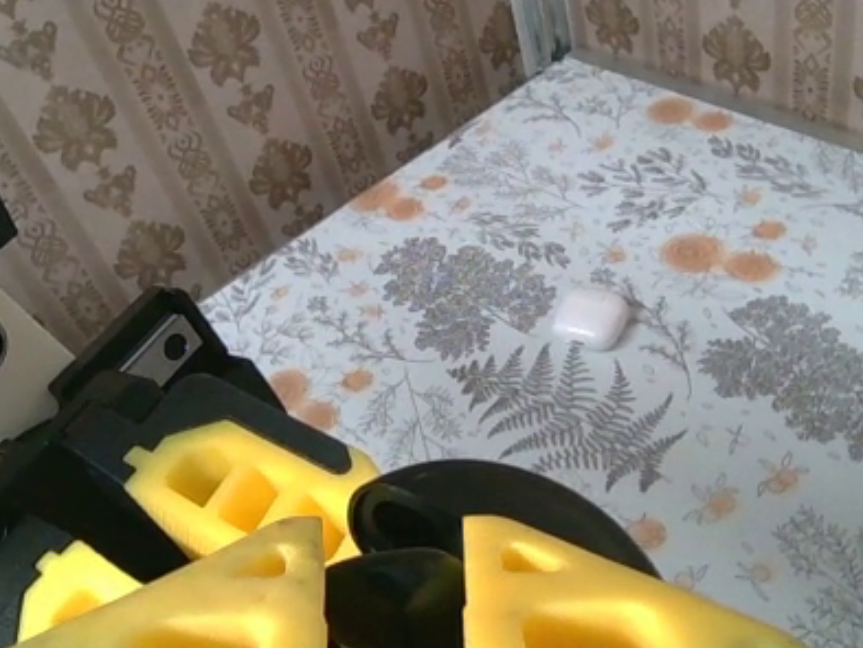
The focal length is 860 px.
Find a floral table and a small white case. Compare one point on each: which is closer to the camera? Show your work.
Floral table: pixel (815, 438), depth ≈ 47.0 cm
Small white case: pixel (593, 315), depth ≈ 56.3 cm
Compare the depths: 47.0 < 56.3
Closer to the camera: floral table
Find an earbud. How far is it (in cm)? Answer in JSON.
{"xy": [409, 644], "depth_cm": 8.8}
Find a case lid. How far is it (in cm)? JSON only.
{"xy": [552, 508], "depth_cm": 10.7}
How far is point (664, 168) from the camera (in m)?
0.682
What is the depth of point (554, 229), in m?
0.663
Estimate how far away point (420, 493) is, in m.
0.110
